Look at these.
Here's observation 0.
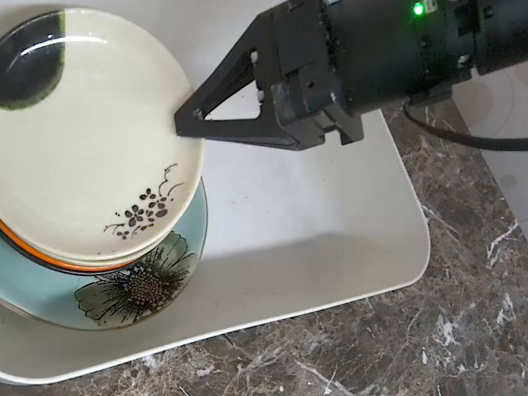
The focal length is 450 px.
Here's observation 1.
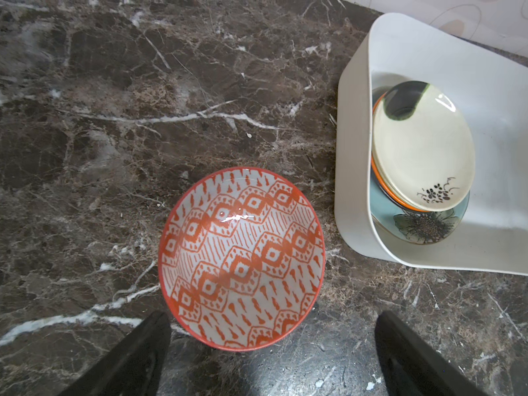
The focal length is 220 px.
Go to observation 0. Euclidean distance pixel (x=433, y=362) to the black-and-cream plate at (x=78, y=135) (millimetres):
379
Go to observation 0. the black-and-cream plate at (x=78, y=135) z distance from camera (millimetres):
294
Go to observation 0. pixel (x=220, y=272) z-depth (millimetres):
365
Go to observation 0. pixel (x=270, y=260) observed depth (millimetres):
401
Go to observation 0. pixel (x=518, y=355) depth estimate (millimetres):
558
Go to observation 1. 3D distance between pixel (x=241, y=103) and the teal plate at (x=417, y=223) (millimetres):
260
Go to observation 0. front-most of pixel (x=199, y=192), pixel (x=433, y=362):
pixel (x=199, y=192)
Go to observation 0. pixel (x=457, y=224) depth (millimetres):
590
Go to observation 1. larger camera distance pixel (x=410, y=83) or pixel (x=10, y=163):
pixel (x=410, y=83)
